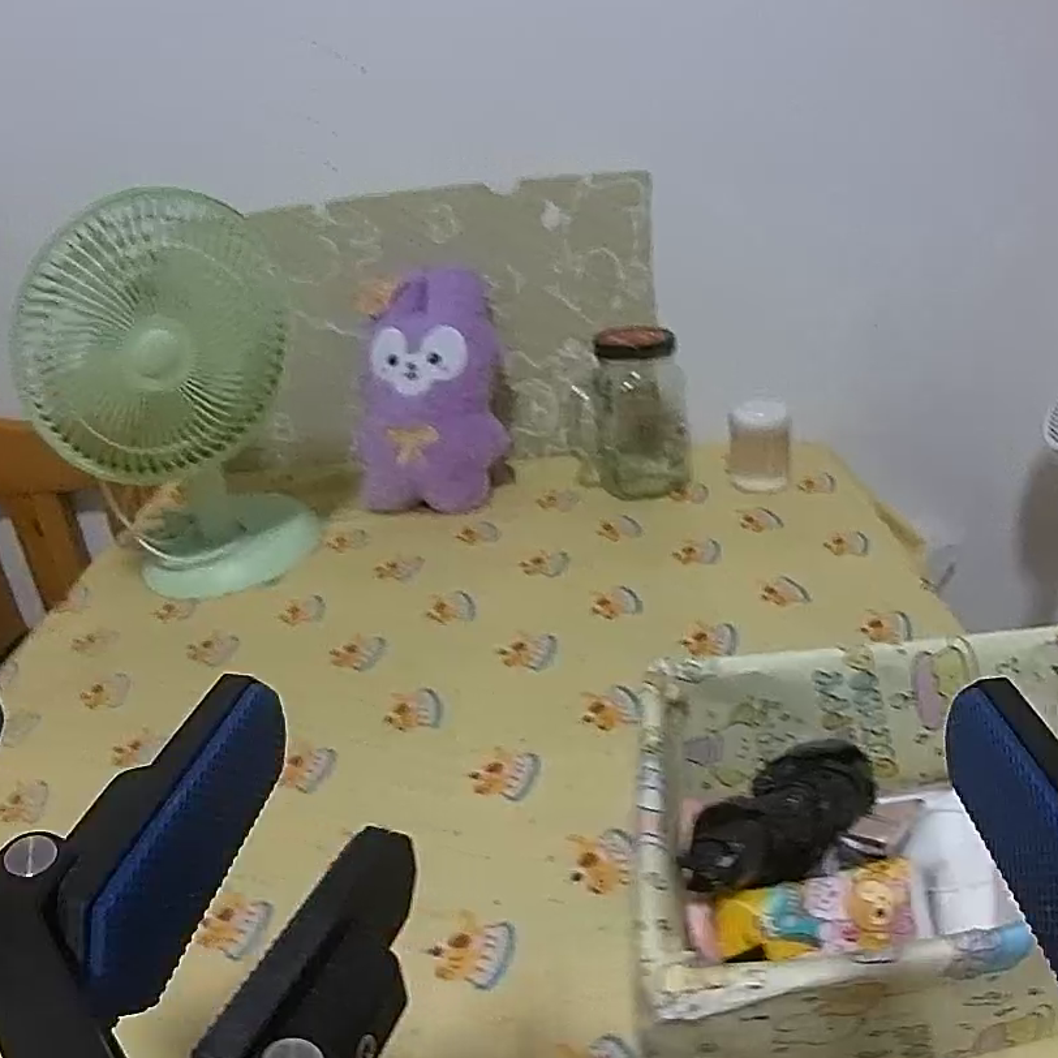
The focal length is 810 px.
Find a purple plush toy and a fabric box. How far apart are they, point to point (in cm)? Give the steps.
Purple plush toy: pixel (431, 394), depth ≈ 68.2 cm
Fabric box: pixel (829, 1006), depth ≈ 18.5 cm
Offset across the image ≈ 30.4 cm
Depth offset = 68.2 − 18.5 = 49.7 cm
Total distance = √(offset across the image² + depth offset²) = √(30.4² + 49.7²) = 58.3 cm
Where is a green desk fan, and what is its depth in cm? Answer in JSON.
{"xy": [158, 368], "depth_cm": 47.8}
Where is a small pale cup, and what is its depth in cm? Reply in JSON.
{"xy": [760, 446], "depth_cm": 69.4}
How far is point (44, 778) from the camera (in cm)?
37.2
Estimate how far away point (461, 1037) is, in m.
0.249
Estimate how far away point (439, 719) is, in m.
0.442
